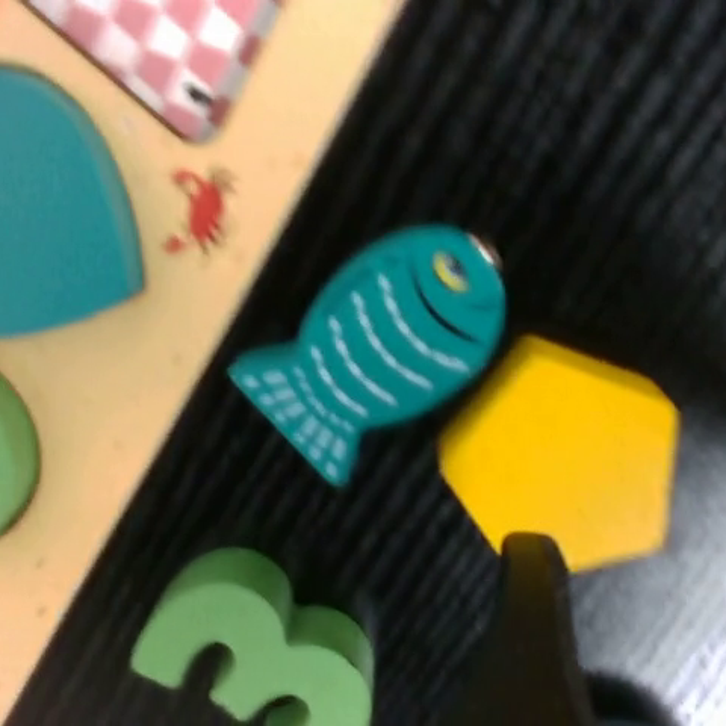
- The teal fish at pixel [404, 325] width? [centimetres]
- 2.4 cm.
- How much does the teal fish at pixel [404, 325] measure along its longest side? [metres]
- 0.042 m.
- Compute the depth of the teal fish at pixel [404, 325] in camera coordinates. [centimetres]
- 13.5 cm.
